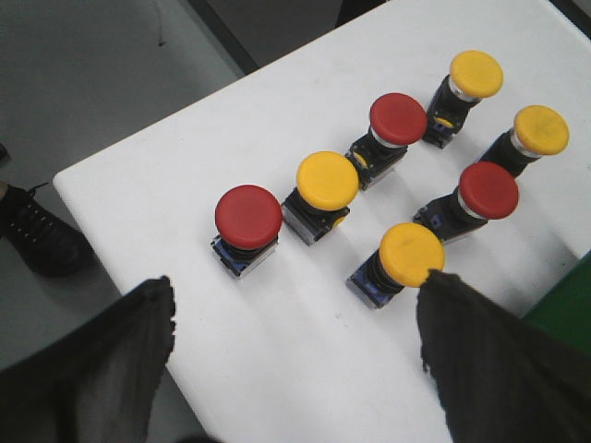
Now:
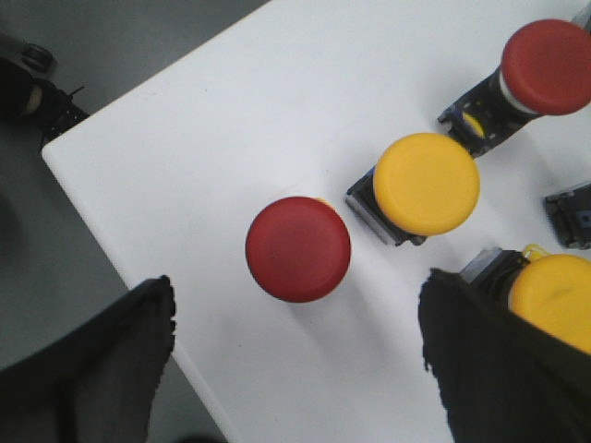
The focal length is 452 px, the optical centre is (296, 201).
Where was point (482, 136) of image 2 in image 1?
[366, 167]
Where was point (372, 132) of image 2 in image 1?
hidden
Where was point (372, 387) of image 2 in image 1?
[300, 347]
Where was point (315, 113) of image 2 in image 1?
[258, 158]
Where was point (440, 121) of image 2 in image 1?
hidden
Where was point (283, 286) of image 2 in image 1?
[239, 236]
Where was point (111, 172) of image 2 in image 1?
[107, 192]
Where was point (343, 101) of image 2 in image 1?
[278, 151]
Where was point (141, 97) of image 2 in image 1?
[133, 143]
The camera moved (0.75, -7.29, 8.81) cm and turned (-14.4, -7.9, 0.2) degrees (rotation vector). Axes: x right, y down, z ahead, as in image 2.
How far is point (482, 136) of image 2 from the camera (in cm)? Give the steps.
In image 1: (366, 167)
Lens distortion: small
Corrected for the turn = (366, 167) rotated by (14.4, 7.9, -0.2) degrees = (437, 44)
Shift in y = 44 − 136 = -92 px
Pixels from centre = 44 − 201 = -157 px
Depth = (focal length × move down − pixels from centre × move ahead) ÷ shift = (452 × (-7.29) − (-157) × 8.81) ÷ (-92) = (-3295.08 − (-1383.17)) ÷ (-92) = -1911.91 ÷ (-92) = 20.8 cm
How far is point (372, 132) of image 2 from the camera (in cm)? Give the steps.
In image 1: hidden, so can't triangulate
Depth by eye ≈ 24.4 cm
